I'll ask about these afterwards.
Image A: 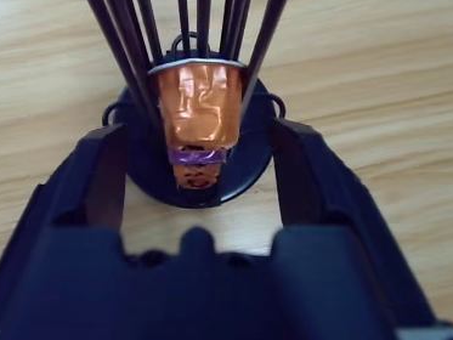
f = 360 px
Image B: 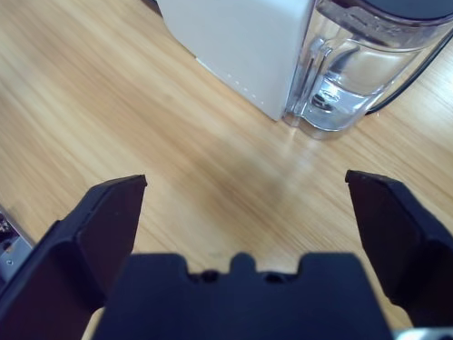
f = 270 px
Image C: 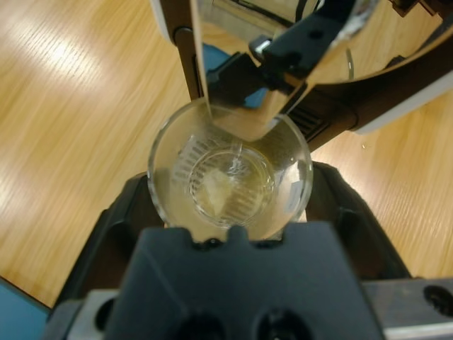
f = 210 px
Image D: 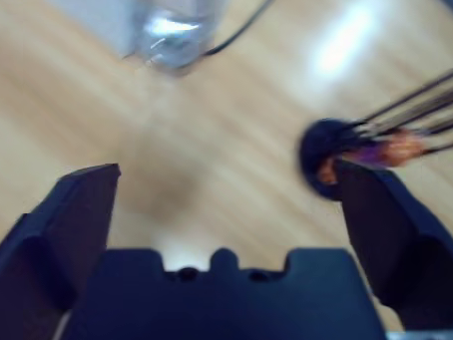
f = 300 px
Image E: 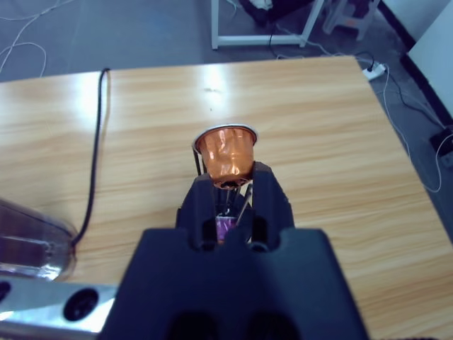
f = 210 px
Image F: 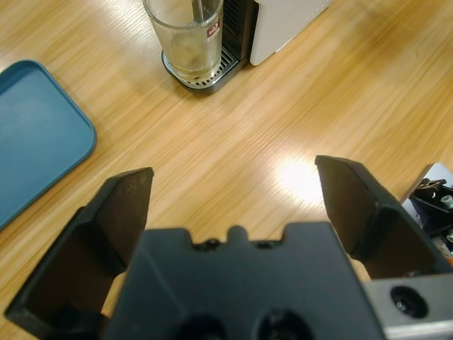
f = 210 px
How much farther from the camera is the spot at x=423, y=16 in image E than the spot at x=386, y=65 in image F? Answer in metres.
1.244 meters

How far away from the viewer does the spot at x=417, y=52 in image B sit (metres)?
around 0.160 meters

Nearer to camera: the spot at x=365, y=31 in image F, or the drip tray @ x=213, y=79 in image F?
the drip tray @ x=213, y=79 in image F

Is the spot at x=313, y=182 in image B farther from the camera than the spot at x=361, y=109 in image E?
no

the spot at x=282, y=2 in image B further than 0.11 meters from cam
yes

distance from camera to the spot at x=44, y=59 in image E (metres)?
around 1.419 meters

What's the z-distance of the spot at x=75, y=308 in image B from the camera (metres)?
around 0.077 meters

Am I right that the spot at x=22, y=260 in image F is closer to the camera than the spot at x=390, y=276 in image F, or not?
no

